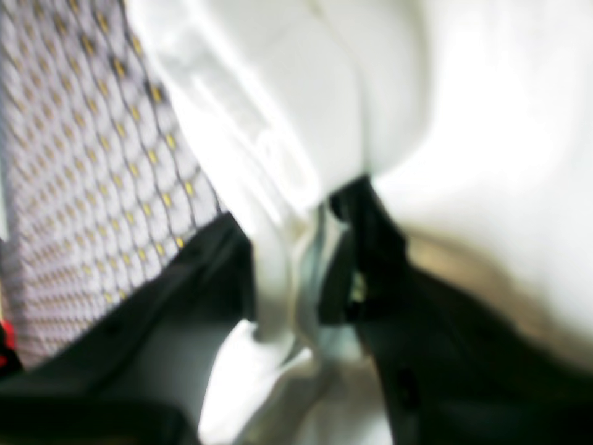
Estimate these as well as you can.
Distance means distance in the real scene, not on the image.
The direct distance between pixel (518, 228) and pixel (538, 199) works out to 0.9 cm.
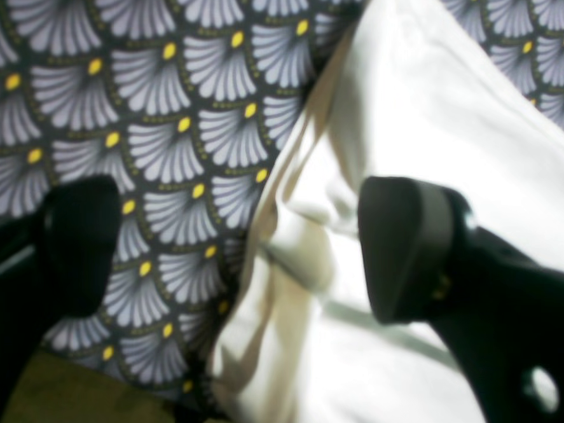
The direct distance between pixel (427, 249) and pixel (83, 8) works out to 13.8 cm.
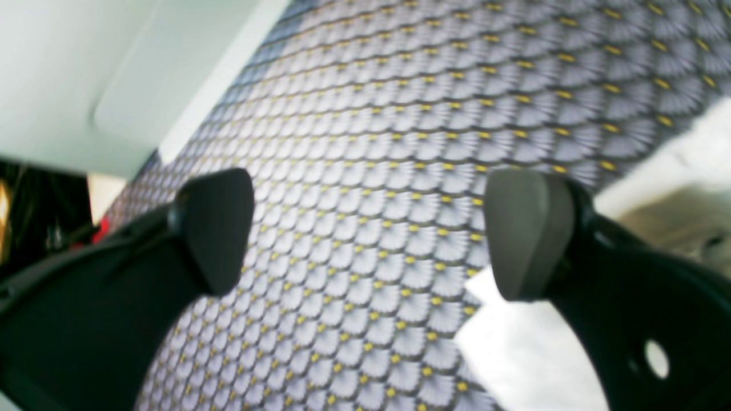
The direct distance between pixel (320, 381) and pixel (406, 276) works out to 13.4 cm.
